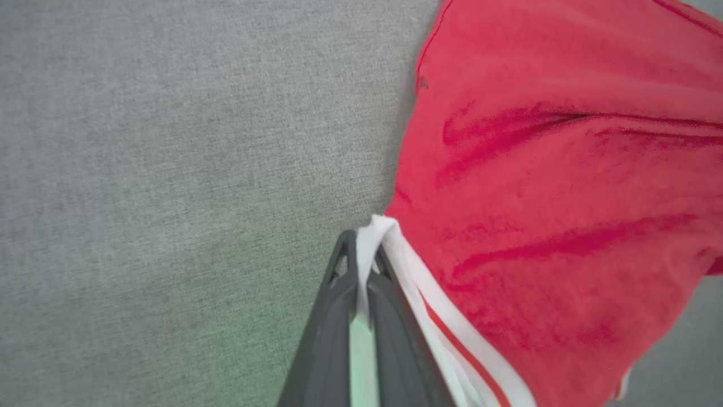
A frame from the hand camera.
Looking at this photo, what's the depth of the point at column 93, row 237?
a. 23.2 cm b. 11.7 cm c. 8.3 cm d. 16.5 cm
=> b.
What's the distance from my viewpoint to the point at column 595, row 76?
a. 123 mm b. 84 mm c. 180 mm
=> c.
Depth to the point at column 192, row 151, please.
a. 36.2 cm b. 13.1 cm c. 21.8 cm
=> b.
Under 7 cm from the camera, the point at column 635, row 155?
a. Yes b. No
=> b.
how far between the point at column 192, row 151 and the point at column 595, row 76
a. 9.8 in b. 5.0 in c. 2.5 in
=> a.
